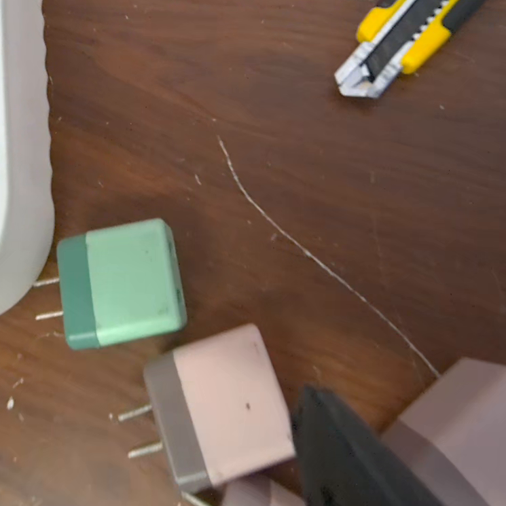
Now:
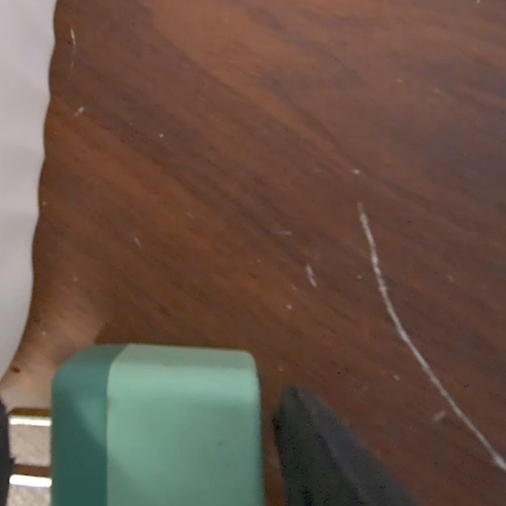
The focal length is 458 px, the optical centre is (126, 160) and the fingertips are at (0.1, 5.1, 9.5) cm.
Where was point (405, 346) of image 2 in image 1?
[251, 204]
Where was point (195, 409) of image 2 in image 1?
[133, 239]
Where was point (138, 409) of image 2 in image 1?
[103, 246]
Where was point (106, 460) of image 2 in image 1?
[89, 273]
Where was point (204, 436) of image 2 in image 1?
[139, 250]
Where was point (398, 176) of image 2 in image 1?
[235, 117]
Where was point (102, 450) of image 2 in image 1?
[86, 268]
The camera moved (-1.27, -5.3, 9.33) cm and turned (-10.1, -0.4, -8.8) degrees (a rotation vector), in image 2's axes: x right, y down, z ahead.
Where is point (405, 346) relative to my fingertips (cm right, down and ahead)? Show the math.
In image 1: (251, 204)
Lens distortion: small
With the camera's turn undone = (251, 204) rotated by (10.1, 0.4, 8.8) degrees = (252, 142)
Disparity in y = 142 - 346 = -204 px
Pixels from centre = 142 - 160 = -18 px
Depth = (focal length * move down - pixels from centre * move ahead) / disparity = (458 * (-5.3) - (-18) * 9.33) / (-204) = (-2427.4 - (-167.94)) / (-204) = -2259.46 / (-204) = 11.1 cm
Right of the camera: about 6.7 cm
Down from the camera: about 4.2 cm
Offset = (right, down, depth) - fingertips = (6.7, 4.2, 11.1) - (0.1, 5.1, 9.5) = (6.6, -0.9, 1.6) cm
Between the fingers? no
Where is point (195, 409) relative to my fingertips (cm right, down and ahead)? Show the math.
In image 1: (133, 239)
Lens distortion: small
With the camera's turn undone = (133, 239) rotated by (10.1, 0.4, 8.8) degrees = (130, 158)
Disparity in y = 158 - 409 = -251 px
Pixels from centre = 158 - 160 = -2 px
Depth = (focal length * move down - pixels from centre * move ahead) / disparity = (458 * (-5.3) - (-2) * 9.33) / (-251) = (-2427.4 - (-18.66)) / (-251) = -2408.74 / (-251) = 9.6 cm
Right of the camera: about 1.4 cm
Down from the camera: about 4.9 cm
Offset = (right, down, depth) - fingertips = (1.4, 4.9, 9.6) - (0.1, 5.1, 9.5) = (1.3, -0.2, 0.1) cm
Between the fingers? yes
